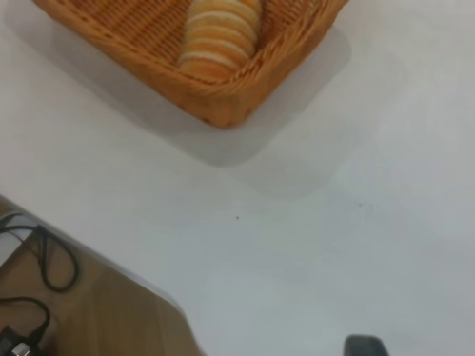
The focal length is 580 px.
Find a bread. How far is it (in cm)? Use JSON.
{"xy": [221, 28], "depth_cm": 48.7}
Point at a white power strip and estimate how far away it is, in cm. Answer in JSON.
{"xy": [1, 247], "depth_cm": 141.4}
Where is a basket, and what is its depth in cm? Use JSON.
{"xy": [137, 32], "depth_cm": 54.3}
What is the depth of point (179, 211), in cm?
47.0
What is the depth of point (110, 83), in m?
0.526
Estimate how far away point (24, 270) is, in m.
1.417
